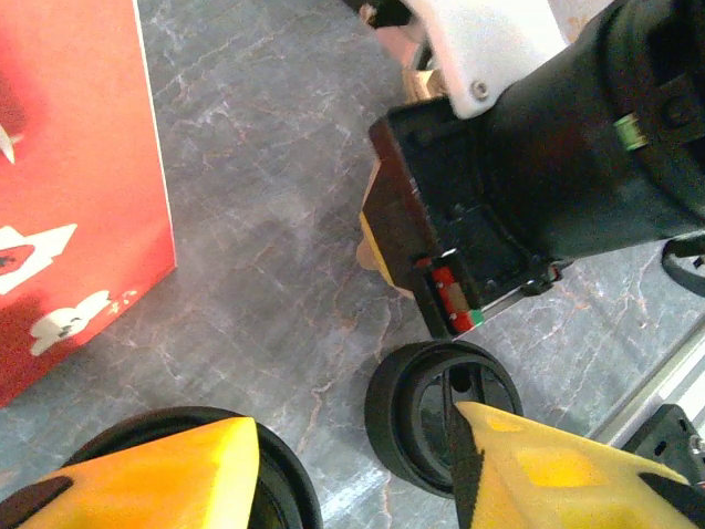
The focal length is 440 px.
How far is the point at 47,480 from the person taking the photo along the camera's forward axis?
0.064 m

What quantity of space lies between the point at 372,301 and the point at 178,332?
0.123m

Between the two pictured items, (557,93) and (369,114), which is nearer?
(557,93)

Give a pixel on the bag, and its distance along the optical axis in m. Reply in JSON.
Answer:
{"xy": [75, 165], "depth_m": 0.101}

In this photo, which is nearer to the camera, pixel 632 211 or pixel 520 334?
pixel 632 211

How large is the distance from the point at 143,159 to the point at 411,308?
0.216 m

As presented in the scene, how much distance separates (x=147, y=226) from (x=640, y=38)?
161 mm

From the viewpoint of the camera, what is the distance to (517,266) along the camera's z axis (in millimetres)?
130

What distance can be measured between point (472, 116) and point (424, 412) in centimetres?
16.6

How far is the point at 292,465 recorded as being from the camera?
147 millimetres

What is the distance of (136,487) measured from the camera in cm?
7.0

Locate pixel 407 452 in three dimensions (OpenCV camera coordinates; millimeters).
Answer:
(30, 103, 238)

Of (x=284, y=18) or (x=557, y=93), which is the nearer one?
(x=557, y=93)

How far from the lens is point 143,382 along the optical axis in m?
0.234

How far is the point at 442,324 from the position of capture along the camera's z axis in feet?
0.429

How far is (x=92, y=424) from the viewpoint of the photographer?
0.724 ft

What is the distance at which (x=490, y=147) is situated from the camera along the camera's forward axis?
4.89 inches

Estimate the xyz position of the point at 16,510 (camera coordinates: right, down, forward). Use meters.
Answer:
(-0.045, 0.033, 0.057)
